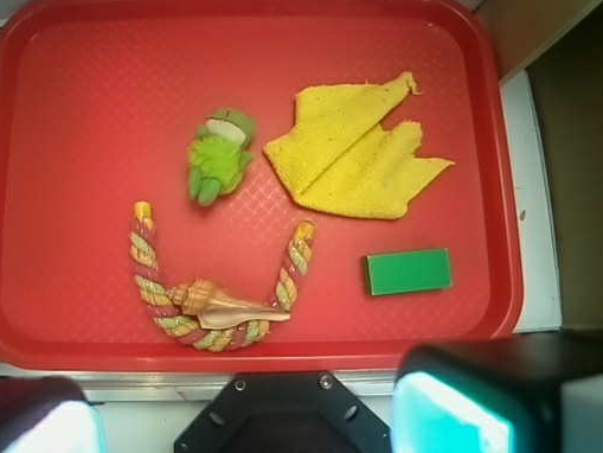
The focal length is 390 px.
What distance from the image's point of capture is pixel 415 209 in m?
0.32

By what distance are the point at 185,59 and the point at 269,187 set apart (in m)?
0.12

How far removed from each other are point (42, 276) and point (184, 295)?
0.11 meters

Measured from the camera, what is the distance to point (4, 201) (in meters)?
0.27

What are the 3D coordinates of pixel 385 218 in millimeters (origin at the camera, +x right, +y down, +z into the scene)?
(65, -6, 312)

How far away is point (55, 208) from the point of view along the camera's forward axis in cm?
27.7

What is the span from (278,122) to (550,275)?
258 mm

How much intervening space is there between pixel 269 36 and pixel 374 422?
30.6 centimetres

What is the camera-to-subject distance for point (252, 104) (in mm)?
311

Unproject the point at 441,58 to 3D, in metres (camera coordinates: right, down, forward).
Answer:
(0.117, -0.140, 0.340)

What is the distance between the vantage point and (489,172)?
1.063 ft

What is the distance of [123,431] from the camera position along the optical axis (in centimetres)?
26.3

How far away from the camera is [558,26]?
0.881ft

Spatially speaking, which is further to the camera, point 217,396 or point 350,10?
point 350,10

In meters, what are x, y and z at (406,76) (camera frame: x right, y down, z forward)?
(0.086, -0.122, 0.331)

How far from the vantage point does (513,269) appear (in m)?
0.31

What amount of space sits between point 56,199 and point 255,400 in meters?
0.21

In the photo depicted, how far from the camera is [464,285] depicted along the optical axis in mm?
315

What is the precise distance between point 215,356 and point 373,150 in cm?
19.7
